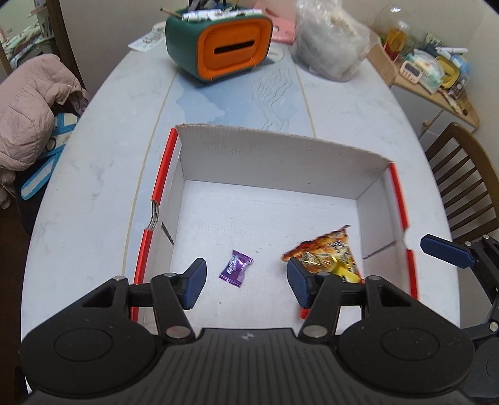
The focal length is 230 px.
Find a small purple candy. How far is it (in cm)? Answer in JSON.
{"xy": [236, 267], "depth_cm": 27.8}
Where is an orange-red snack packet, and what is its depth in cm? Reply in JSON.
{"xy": [327, 254], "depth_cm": 24.1}
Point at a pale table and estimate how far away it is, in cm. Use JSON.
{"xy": [94, 174], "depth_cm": 31.7}
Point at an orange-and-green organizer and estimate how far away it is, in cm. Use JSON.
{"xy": [218, 47], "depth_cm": 36.4}
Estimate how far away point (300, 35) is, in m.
0.45
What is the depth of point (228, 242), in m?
0.30
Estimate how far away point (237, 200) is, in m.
0.33
